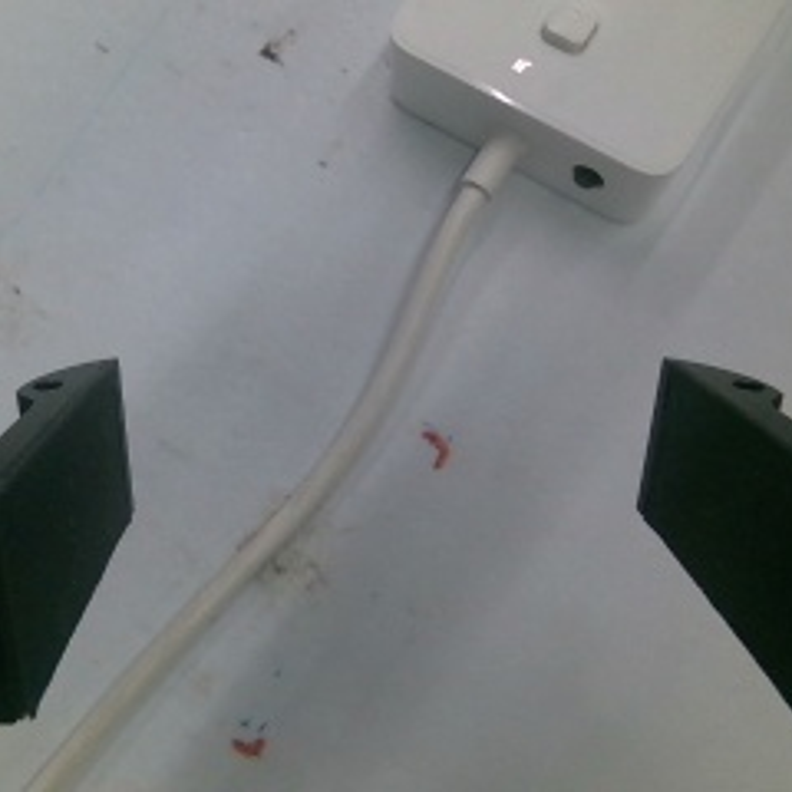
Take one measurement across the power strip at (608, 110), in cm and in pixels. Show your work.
True size ≈ 8.2 cm
Endpoints: (410, 110), (721, 110)
Size in the image = 721 - 410 = 311 px
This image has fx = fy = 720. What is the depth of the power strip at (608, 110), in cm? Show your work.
Depth = focal length * true size / size in the image = 720 * 8.2 / 311 = 19.0 cm
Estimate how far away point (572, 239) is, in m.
0.205
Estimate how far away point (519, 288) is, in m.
0.204
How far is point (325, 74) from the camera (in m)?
0.226
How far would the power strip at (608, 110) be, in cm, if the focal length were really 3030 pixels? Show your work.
Depth = focal length * true size / size in the image = 3030 * 8.2 / 311 = 79.9 cm
